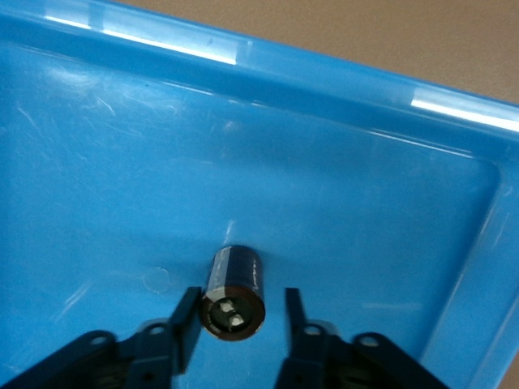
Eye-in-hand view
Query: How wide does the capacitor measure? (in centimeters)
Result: about 2.8 cm
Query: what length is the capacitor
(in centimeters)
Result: about 4.9 cm
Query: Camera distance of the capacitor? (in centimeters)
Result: about 13.7 cm
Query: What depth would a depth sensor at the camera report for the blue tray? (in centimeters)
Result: about 13.0 cm
